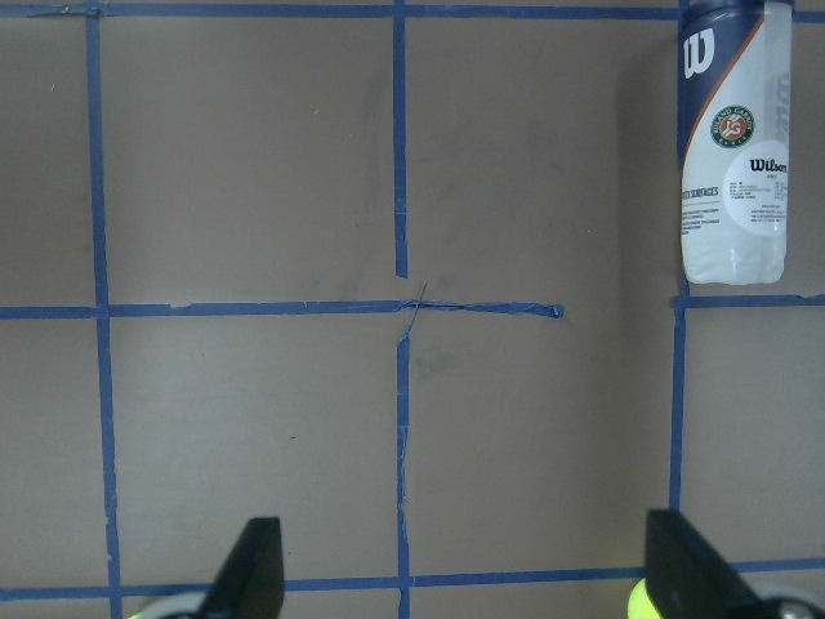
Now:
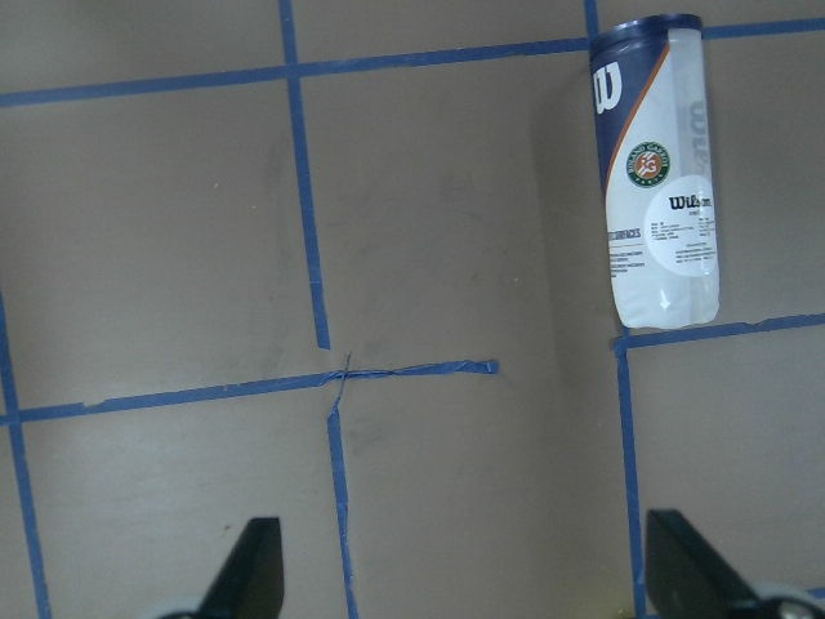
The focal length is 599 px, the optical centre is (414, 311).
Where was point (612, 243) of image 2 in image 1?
[689, 200]
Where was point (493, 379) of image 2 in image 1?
[556, 324]
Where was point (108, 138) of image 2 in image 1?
[222, 56]
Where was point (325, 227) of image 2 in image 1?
[415, 162]
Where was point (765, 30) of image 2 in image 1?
out of view
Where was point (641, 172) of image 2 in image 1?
[725, 133]
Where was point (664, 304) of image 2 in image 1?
[734, 261]
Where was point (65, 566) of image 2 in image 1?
[135, 459]
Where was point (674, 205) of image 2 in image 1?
[754, 167]
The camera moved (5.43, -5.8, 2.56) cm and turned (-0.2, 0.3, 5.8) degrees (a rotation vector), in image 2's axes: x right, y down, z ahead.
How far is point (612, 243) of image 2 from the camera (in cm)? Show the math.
Match in image 1: (689, 200)
Lens distortion: small
With the camera's turn undone = (689, 200) rotated by (0.2, -0.3, -5.8) degrees = (673, 171)
Parallax in y = 171 - 243 = -72 px
Pixels from centre = 171 - 311 = -140 px
Depth = (focal length * move down - pixels from centre * move ahead) / parallax = (599 * (-5.8) - (-140) * 2.56) / (-72) = (-3474.2 - (-358.4)) / (-72) = -3115.8 / (-72) = 43.3 cm
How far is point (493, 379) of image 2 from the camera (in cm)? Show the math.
Match in image 1: (556, 324)
Lens distortion: small
With the camera's turn undone = (556, 324) rotated by (0.2, -0.3, -5.8) degrees = (553, 308)
Parallax in y = 308 - 379 = -71 px
Pixels from centre = 308 - 311 = -3 px
Depth = (focal length * move down - pixels from centre * move ahead) / parallax = (599 * (-5.8) - (-3) * 2.56) / (-71) = (-3474.2 - (-7.68)) / (-71) = -3466.52 / (-71) = 48.8 cm
